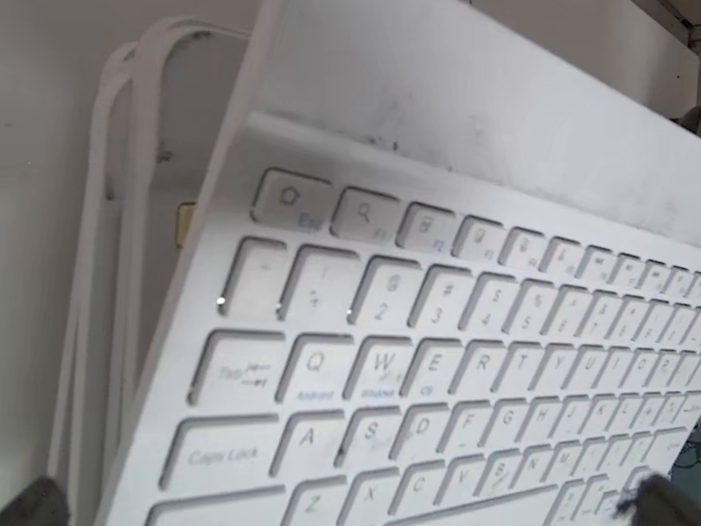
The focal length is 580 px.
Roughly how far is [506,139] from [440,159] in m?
0.018

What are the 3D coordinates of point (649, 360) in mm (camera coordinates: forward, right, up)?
(202, 100, -29)

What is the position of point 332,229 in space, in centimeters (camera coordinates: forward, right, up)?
(10.2, -0.3, 0.6)

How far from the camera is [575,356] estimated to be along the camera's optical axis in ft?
0.564

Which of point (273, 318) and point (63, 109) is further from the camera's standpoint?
point (63, 109)

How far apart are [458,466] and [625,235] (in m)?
0.074

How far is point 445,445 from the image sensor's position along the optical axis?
15.0cm

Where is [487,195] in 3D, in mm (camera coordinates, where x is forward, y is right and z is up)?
(123, 29, 14)

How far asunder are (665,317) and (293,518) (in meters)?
0.139

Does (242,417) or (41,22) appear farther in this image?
(41,22)

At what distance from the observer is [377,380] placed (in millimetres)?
126

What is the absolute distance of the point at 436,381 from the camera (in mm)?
138

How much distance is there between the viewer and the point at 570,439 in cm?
19.0

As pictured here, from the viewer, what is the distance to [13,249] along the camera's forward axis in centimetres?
14.1

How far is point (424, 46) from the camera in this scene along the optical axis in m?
0.097

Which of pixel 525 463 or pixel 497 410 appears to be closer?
pixel 497 410

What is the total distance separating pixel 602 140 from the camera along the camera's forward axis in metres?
0.138

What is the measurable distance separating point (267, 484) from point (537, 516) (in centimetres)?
11.2

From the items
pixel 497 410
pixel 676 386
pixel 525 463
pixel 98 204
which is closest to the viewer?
pixel 98 204

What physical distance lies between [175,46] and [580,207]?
0.102 m

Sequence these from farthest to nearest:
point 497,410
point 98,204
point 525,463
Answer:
point 525,463 > point 497,410 > point 98,204

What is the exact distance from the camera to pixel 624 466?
22.3cm
